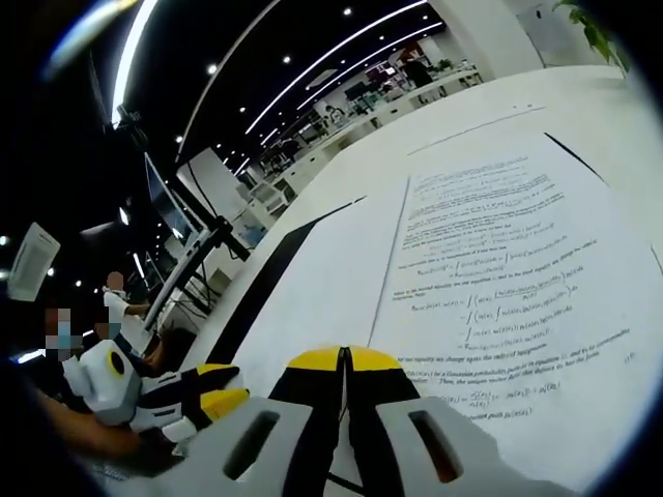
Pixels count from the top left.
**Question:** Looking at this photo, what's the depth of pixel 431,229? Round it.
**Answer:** Somewhere near 6 inches.

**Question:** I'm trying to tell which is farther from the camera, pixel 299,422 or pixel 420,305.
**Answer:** Farther: pixel 420,305

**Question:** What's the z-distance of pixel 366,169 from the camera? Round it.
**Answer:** About 17 inches from the camera.

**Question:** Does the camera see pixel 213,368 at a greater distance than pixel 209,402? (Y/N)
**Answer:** Y

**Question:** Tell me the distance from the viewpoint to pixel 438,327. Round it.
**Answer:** It's about 4 inches away.

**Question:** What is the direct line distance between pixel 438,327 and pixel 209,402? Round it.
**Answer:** Looks like 7 inches.

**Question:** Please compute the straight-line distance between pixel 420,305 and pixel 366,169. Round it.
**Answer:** Somewhere around 15 inches.

